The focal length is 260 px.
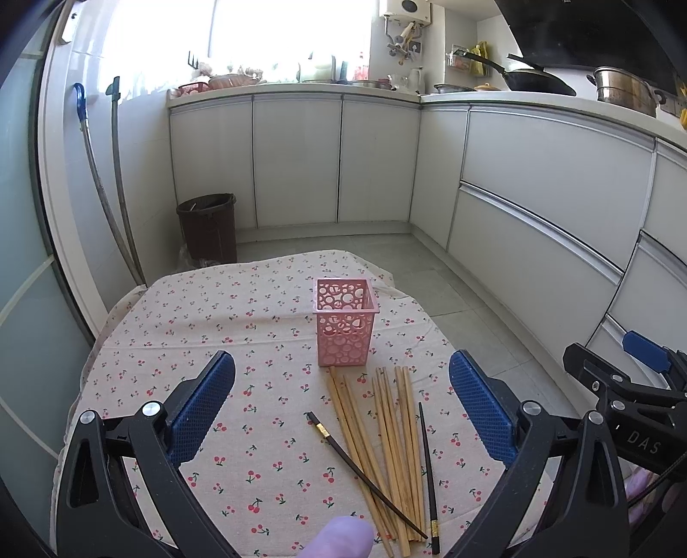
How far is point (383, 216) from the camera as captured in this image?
54.40 inches

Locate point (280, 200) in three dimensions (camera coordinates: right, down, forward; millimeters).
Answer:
(-301, -382, 1207)

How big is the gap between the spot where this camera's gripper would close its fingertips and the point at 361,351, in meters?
0.224

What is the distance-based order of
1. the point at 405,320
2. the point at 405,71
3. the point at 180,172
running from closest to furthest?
1. the point at 405,320
2. the point at 180,172
3. the point at 405,71

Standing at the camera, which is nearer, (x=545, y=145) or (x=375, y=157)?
(x=545, y=145)

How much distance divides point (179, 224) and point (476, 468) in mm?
1365

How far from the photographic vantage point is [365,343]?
1.105ft

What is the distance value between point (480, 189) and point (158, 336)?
1038 mm

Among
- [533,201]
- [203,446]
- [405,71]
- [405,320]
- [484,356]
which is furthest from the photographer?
[405,71]

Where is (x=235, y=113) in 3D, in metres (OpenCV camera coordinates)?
(-0.475, -0.734, 0.926)

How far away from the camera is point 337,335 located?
32.6 cm

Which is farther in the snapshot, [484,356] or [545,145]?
[484,356]

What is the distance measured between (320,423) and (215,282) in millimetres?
374

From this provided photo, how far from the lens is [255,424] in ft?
0.888

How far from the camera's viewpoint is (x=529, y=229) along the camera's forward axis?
0.642 meters

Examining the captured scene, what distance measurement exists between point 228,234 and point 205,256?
133 millimetres

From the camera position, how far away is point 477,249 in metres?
0.904

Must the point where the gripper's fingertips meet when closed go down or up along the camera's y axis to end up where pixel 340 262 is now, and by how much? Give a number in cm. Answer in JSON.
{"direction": "up", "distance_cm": 7.5}

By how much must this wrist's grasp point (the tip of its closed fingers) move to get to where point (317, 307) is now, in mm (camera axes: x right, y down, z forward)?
(-30, -4, 178)

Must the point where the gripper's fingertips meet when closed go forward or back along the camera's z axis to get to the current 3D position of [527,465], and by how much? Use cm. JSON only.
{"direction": "back", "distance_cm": 9.0}

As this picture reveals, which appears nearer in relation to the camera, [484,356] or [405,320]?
[405,320]

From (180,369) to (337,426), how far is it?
9.54 inches

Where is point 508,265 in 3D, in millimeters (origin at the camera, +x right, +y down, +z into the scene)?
(546, -48, 753)

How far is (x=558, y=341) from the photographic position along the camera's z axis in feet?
1.814

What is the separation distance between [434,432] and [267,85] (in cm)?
127.4

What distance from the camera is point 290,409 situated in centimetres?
29.4

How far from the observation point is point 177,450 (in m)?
0.055
